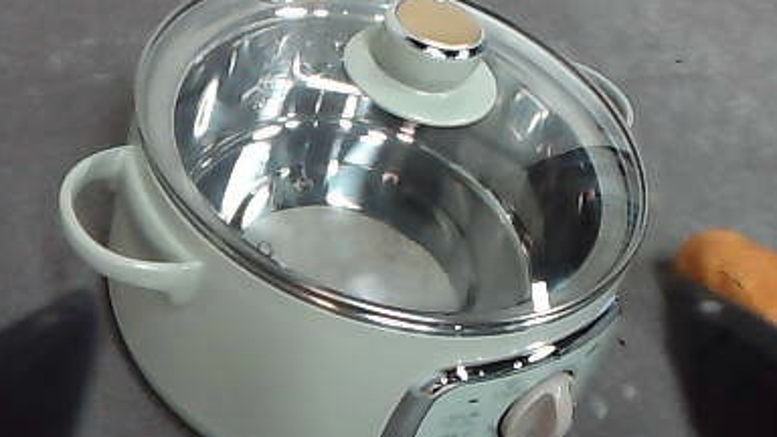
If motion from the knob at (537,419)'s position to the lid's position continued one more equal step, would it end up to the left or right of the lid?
left
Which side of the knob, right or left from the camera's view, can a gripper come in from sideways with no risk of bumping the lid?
right
